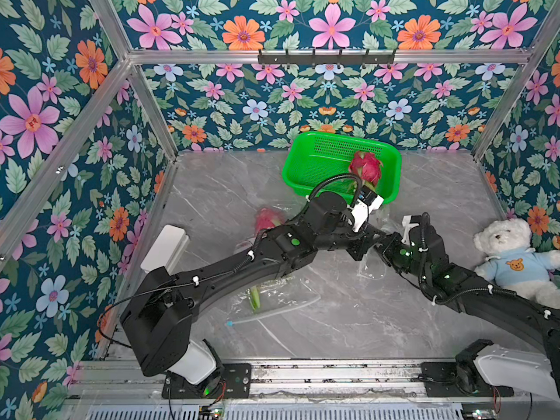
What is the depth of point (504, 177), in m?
1.111
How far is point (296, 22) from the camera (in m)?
0.881
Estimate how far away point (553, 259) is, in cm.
82.4
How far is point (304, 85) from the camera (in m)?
1.042
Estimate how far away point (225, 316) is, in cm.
84.7
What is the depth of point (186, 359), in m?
0.540
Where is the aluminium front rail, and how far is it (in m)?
(106, 394), 0.742 m
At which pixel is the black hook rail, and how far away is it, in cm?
(339, 59), 93.2 cm
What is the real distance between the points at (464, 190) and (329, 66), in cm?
62.8
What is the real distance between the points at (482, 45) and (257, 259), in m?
0.891
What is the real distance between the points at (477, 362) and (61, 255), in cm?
92.8
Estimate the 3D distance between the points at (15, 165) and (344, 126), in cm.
90.1
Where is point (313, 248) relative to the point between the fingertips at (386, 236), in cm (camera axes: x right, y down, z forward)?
-16.8, -0.1, -12.8
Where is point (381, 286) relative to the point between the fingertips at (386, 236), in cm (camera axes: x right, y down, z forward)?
2.8, 16.9, 17.1
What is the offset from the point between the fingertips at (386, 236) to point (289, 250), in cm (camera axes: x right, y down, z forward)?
-21.1, -0.3, -16.4
